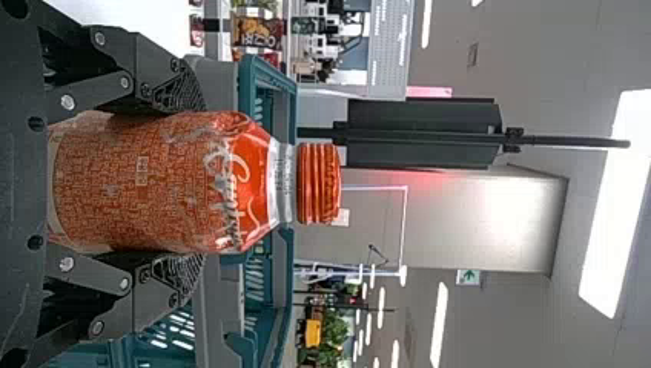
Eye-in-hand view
The surface at (211, 43) appears at a camera distance of 2.6 metres.
Out of the surface at (508, 20) and the surface at (573, 166), closest to the camera is the surface at (573, 166).
The estimated depth of the surface at (493, 313) from the camera is 3.0 metres.
The distance from the camera to the surface at (581, 123) is 2.1 metres.
Seen from the camera, of the surface at (422, 238) and the surface at (286, 247) the further one is the surface at (422, 238).
Straight-line distance, the surface at (493, 313) to the surface at (211, 43): 3.4 metres.
The distance from the surface at (573, 166) to the surface at (286, 247) is 2.3 metres.
